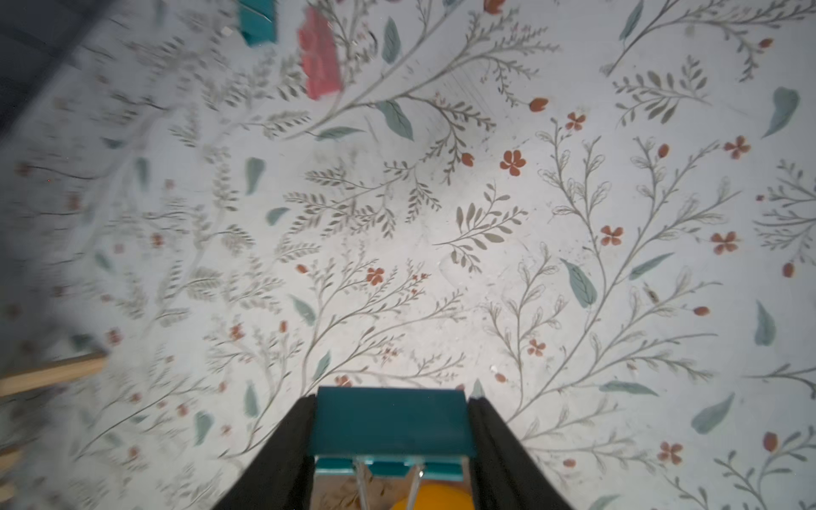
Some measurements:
the teal clip at (x=390, y=426) left/right from fingers	0.002 m to the left
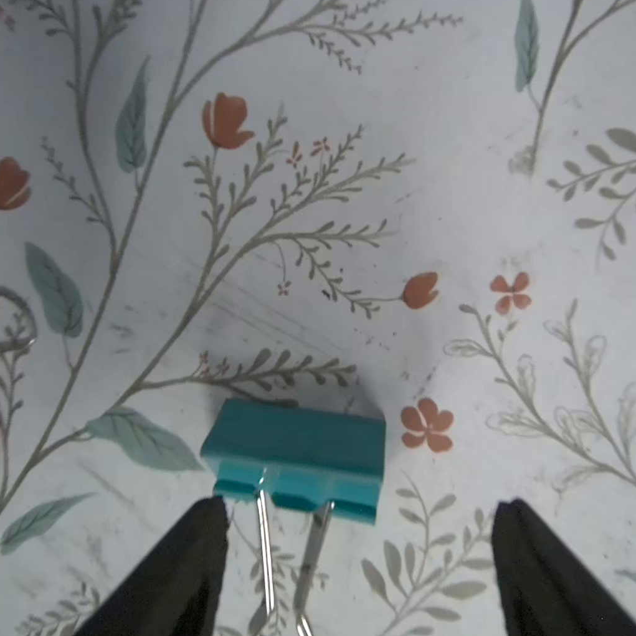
the teal binder clip at (x=296, y=453) left/right from fingers	0.020 m to the left
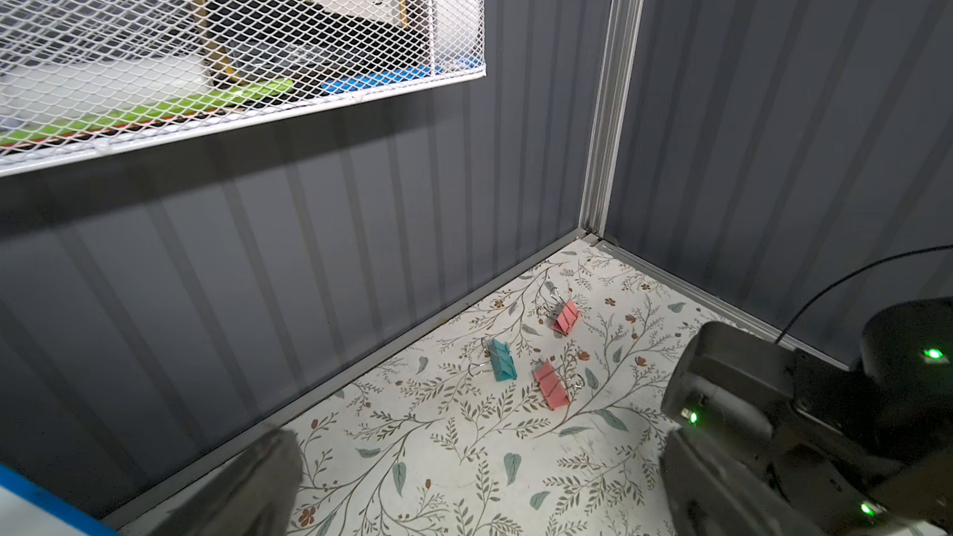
the teal clip left/right from fingers	0.035 m to the right
